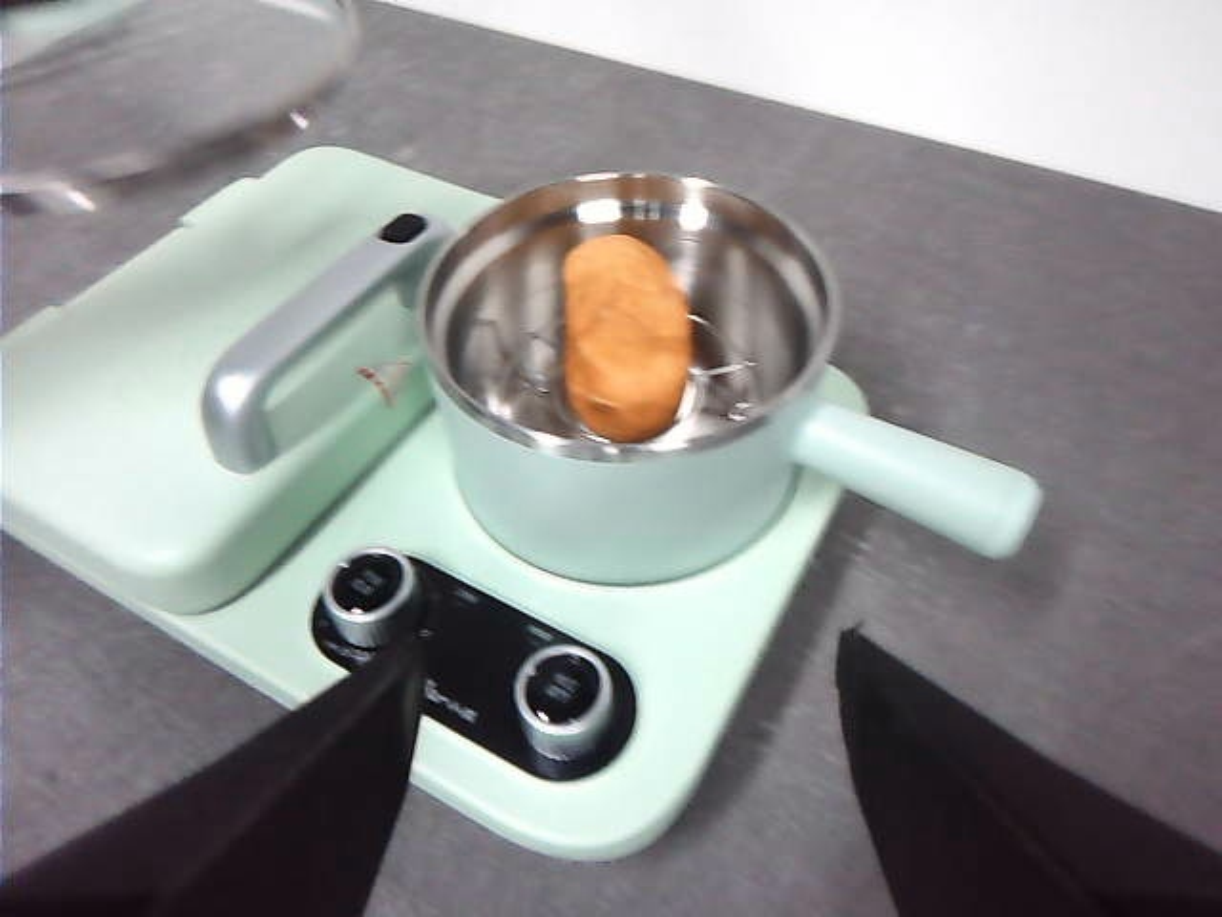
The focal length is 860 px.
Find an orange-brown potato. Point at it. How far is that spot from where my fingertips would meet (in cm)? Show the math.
Where the fingertips would meet: at (633, 662), depth: about 12.3 cm
Orange-brown potato: at (625, 335), depth: about 31.6 cm
Ahead = object depth - fingertip depth = 31.6 - 12.3 = 19.3 cm
Right of the fingertips: about -0.1 cm
Down from the fingertips: about -7.4 cm
Total distance = sqrt(ahead^2 + right^2 + down^2) = sqrt(19.3^2 + (-0.1)^2 + (-7.4)^2) = 20.7 cm
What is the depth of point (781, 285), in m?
0.344
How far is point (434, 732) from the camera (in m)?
0.304
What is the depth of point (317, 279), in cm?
34.7
